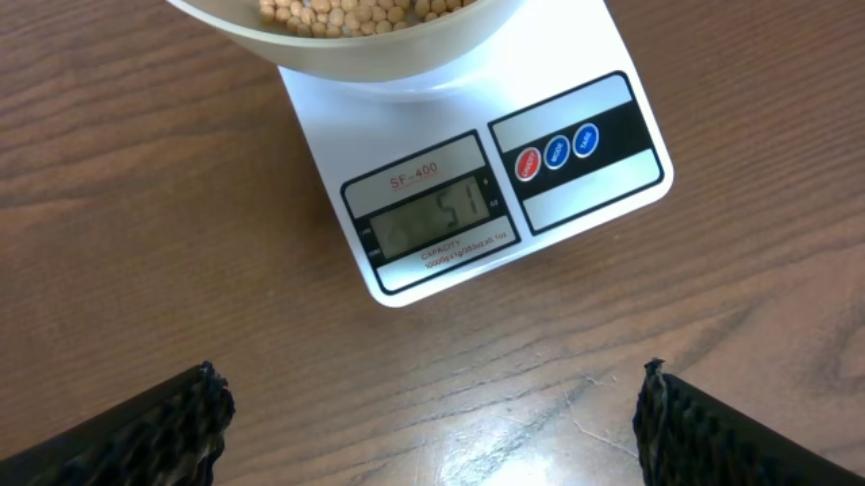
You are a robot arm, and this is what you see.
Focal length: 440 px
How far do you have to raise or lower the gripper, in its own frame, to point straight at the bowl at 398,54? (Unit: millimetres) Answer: 65 up
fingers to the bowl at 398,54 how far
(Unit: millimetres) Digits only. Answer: 99
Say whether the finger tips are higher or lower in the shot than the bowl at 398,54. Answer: lower
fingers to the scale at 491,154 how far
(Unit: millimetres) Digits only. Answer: 129
